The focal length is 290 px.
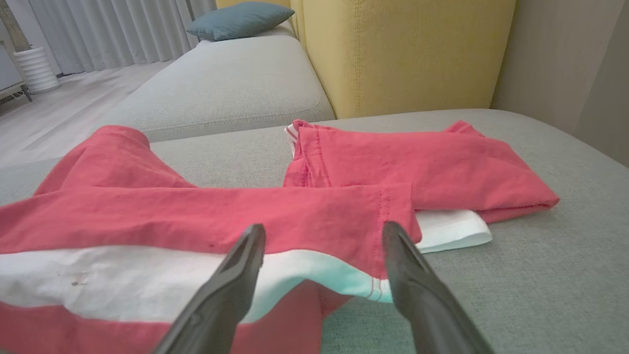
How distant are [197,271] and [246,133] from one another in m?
0.316

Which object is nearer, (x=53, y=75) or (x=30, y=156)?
(x=30, y=156)

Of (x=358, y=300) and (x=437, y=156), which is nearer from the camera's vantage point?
(x=358, y=300)

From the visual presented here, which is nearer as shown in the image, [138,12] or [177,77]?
[177,77]

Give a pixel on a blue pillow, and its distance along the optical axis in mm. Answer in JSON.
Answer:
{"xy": [239, 20], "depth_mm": 1583}

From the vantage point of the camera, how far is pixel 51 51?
336.6cm

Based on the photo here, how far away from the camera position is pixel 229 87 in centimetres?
71.1

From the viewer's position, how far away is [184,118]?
2.057ft

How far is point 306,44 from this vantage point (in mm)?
1376

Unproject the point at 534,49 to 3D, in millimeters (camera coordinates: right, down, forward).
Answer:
(379, -220, 504)

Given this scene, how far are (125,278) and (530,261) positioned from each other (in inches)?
10.05

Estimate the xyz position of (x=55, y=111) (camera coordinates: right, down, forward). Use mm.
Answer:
(-1905, -485, 2162)

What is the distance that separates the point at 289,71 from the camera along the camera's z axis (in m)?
0.845

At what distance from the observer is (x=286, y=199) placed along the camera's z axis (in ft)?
0.561

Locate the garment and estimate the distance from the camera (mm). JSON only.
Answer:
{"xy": [189, 220], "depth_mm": 157}

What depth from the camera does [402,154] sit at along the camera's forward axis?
0.817 ft

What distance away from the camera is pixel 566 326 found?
0.512ft

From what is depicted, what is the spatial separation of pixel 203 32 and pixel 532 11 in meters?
1.572

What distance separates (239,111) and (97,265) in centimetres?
52.4
